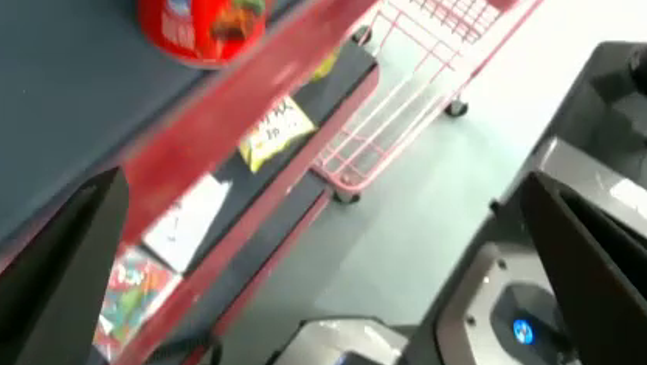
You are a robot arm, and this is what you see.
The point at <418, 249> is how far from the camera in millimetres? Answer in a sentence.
The distance from the camera to the point at <418, 249> is 1431 mm.
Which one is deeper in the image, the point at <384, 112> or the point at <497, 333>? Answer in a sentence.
For the point at <497, 333> versus the point at <384, 112>, the deeper object is the point at <384, 112>.
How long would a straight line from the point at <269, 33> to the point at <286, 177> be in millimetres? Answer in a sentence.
The 3D distance between the point at <269, 33> and the point at <286, 177> comes to 472 mm.
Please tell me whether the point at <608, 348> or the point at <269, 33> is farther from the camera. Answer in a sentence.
Between the point at <608, 348> and the point at <269, 33>, the greater distance from the camera belongs to the point at <269, 33>.
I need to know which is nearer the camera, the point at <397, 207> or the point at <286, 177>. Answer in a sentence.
From the camera's viewpoint, the closer of the point at <397, 207> and the point at <286, 177> is the point at <286, 177>.
